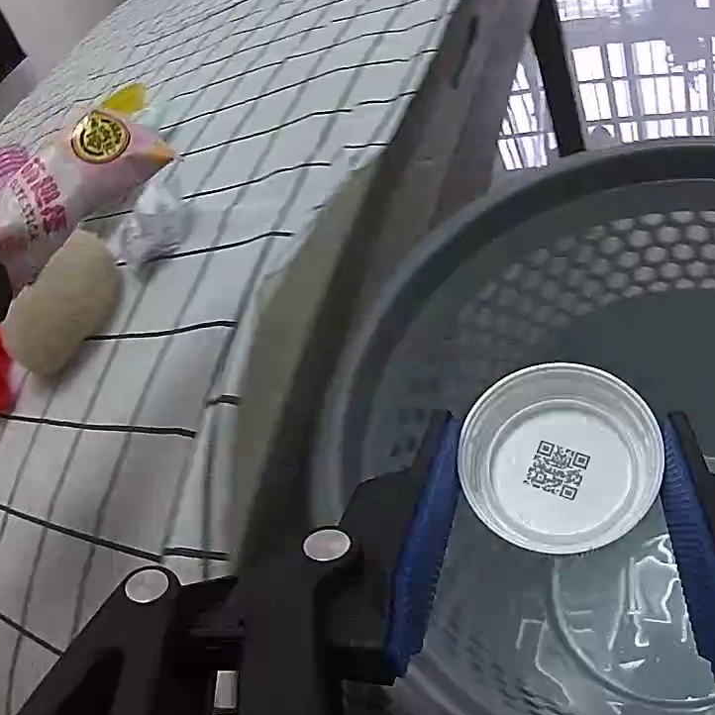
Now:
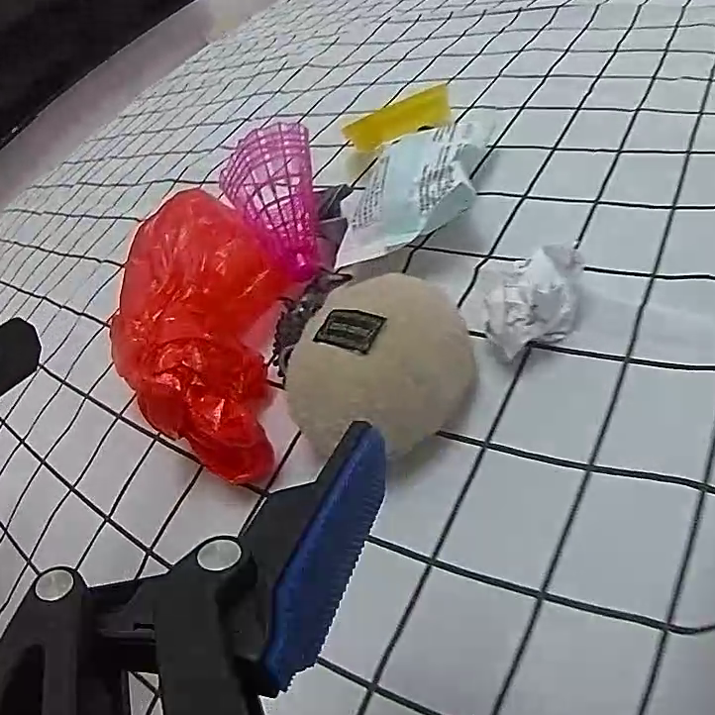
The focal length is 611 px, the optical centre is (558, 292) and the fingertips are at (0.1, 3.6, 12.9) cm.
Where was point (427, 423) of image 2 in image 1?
[79, 332]
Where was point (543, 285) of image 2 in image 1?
[149, 208]
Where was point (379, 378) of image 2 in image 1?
[39, 303]
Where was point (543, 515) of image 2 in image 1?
[141, 373]
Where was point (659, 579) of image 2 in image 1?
[196, 398]
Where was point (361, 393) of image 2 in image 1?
[24, 322]
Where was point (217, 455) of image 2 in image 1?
out of view
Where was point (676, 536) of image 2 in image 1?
[212, 363]
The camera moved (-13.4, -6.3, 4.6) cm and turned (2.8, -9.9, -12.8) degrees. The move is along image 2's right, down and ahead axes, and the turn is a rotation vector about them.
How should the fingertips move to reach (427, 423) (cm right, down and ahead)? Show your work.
In image 1: (79, 332)
Lens distortion: too large to triangulate
Depth ≈ 20.1 cm
Right of the camera ≈ -4.5 cm
Down from the camera ≈ 4.5 cm
Offset = (right, down, depth) - fingertips = (-4.5, 4.5, 20.1) - (0.1, 3.6, 12.9) = (-4.6, 0.9, 7.2) cm
Would the fingertips close on that exact spot? no
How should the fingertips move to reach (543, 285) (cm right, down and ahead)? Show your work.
In image 1: (149, 208)
Lens distortion: too large to triangulate
Depth ≈ 23.0 cm
Right of the camera = (x - centre x) × depth / focal length = (543 - 558) × 23.0 / 611 = -0.6 cm
Down from the camera = (y - centre y) × depth / focal length = (285 - 292) × 23.0 / 611 = -0.3 cm
Offset = (right, down, depth) - fingertips = (-0.6, -0.3, 23.0) - (0.1, 3.6, 12.9) = (-0.7, -3.9, 10.1) cm
Would the fingertips close on that exact spot? no
